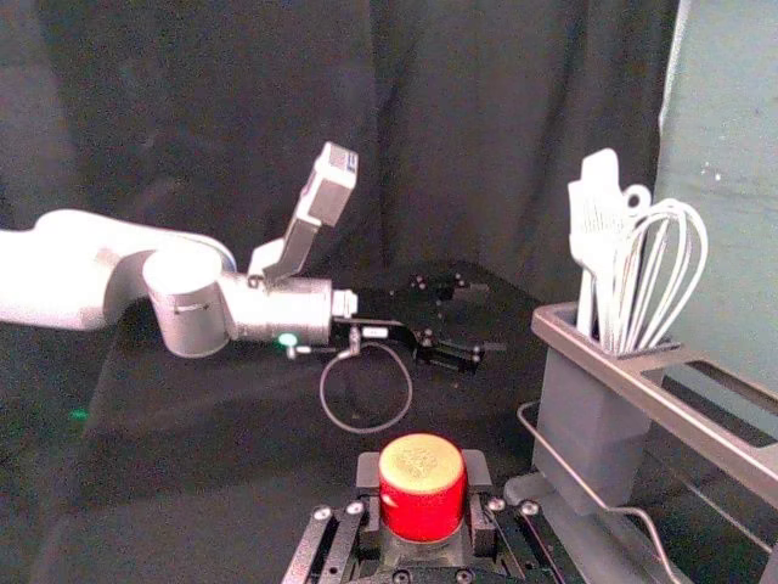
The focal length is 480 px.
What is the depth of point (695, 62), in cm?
76.3
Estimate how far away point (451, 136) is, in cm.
82.8
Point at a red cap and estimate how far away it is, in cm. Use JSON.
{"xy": [422, 477], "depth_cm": 13.6}
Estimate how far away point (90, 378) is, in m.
0.823
